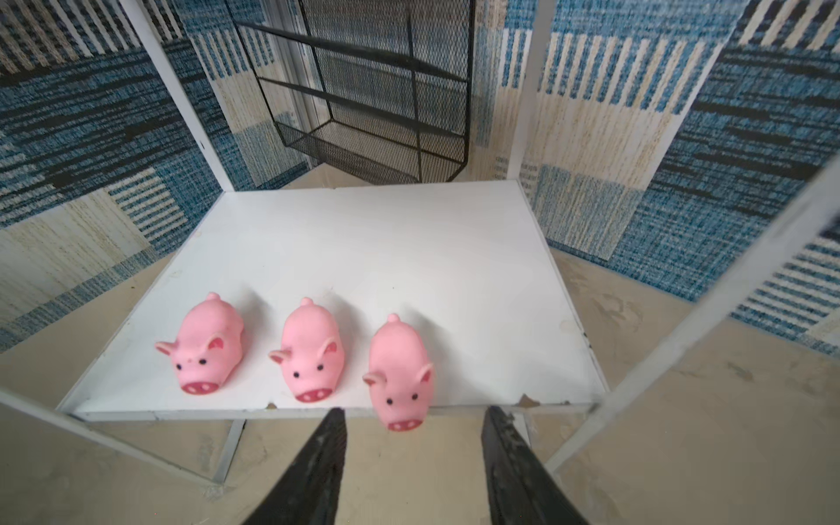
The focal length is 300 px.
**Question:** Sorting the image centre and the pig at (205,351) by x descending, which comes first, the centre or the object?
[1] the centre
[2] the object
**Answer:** [1] the centre

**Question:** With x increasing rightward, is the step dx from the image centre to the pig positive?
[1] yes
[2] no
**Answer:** [2] no

